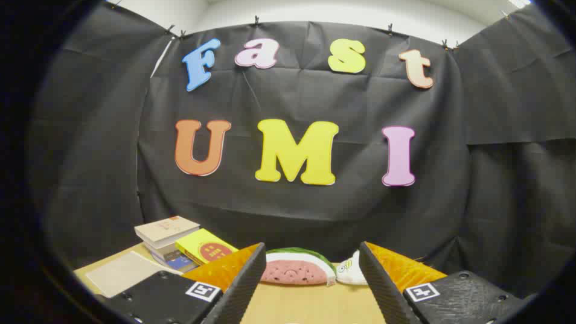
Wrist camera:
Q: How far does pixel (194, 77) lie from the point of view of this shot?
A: 94 centimetres from the camera.
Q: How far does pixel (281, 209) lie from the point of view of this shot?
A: 83 centimetres from the camera.
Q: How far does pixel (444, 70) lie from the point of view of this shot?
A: 72 centimetres from the camera.
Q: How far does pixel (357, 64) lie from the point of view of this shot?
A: 82 centimetres from the camera.
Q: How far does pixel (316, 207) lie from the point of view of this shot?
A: 81 centimetres from the camera.
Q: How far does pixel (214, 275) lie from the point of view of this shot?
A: 9 centimetres from the camera.
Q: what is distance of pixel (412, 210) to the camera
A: Approximately 76 centimetres.
